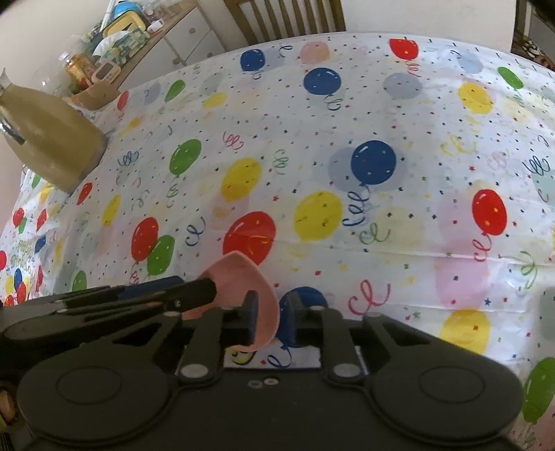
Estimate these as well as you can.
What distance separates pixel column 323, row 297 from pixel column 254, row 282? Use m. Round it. approximately 0.05 m
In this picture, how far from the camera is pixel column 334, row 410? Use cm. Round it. approximately 4 cm
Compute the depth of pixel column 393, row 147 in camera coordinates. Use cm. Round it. approximately 20 cm
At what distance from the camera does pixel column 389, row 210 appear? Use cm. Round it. approximately 18 cm
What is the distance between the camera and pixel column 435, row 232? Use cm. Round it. approximately 16 cm
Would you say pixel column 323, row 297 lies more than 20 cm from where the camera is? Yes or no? no
